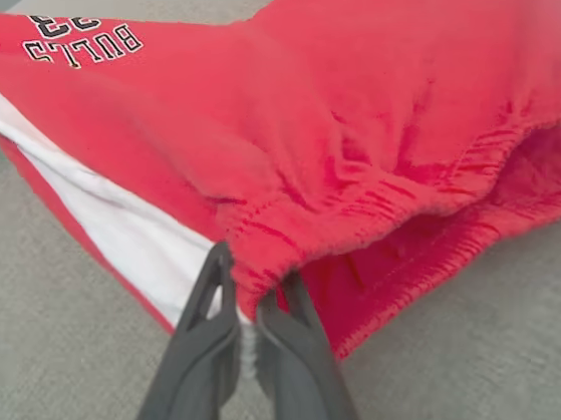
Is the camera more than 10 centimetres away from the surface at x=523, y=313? Yes.
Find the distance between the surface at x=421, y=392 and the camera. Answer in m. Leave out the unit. 0.173
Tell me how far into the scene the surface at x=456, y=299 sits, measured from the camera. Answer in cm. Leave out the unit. 19.1
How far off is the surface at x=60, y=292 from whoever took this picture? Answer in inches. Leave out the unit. 9.6
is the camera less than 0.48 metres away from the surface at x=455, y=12 Yes.
